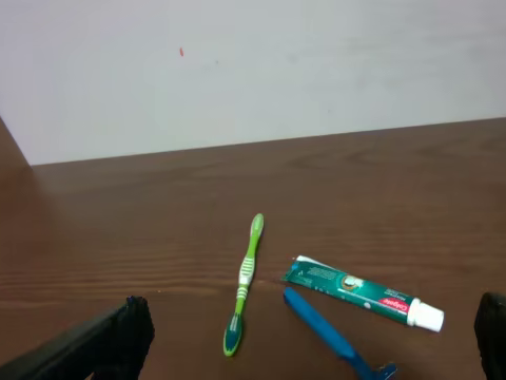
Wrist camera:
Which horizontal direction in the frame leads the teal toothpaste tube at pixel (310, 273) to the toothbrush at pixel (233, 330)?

left

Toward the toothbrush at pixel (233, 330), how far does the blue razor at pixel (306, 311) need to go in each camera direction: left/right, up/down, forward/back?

left 5.9 centimeters, down 1.4 centimeters and back 0.4 centimeters

